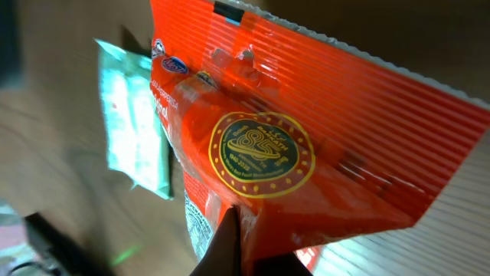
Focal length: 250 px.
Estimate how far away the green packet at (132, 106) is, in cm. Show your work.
Physical size ~ 12.1 cm
Edges: (126, 50), (141, 186)
Size in the image = sqrt((141 - 126)**2 + (186 - 50)**2) = 137 px
Depth = focal length * physical size / size in the image = 250 * 12.1 / 137 = 22.1 cm
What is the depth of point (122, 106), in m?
0.205
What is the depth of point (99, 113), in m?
0.272
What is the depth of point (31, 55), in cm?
32.3
